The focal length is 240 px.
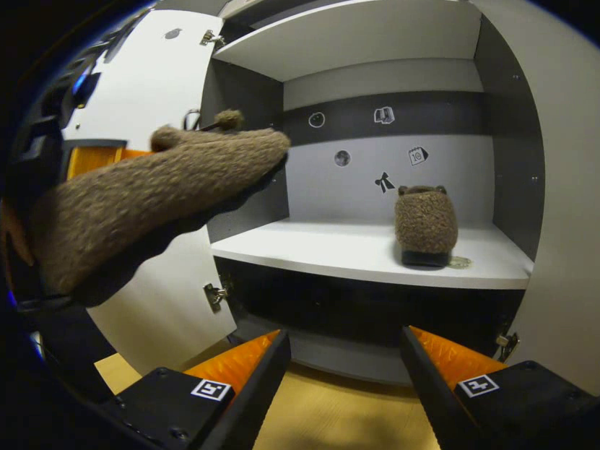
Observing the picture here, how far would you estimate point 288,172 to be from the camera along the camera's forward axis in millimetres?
593

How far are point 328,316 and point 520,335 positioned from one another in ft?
1.224

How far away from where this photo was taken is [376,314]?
42.5cm

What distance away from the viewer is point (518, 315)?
0.140 meters

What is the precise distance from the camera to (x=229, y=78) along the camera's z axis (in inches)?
15.47

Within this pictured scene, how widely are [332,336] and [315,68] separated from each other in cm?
69.1

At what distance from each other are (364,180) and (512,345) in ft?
1.487

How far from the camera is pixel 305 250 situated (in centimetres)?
33.5

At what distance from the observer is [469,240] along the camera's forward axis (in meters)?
0.287

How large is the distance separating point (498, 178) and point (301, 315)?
20.25 inches

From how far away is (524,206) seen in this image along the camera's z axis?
0.198 meters

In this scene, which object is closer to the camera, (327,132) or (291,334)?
(291,334)

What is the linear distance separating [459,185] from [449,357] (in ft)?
1.420

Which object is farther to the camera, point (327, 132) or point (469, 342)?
point (327, 132)

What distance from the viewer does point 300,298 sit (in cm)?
53.3

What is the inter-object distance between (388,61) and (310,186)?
41.4cm

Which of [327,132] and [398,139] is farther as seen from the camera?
[327,132]

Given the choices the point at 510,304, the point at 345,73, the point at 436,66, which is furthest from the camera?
the point at 345,73

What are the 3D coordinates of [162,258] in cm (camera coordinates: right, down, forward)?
(-21.6, 5.5, 30.9)

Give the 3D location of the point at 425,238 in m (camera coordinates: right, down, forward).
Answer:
(0.121, 0.015, 0.201)

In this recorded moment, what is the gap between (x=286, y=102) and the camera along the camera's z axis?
0.547 meters

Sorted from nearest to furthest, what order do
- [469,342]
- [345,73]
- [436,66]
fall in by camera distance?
[469,342] → [436,66] → [345,73]

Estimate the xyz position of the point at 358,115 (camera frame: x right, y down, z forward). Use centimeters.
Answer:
(12.1, -28.5, 46.1)
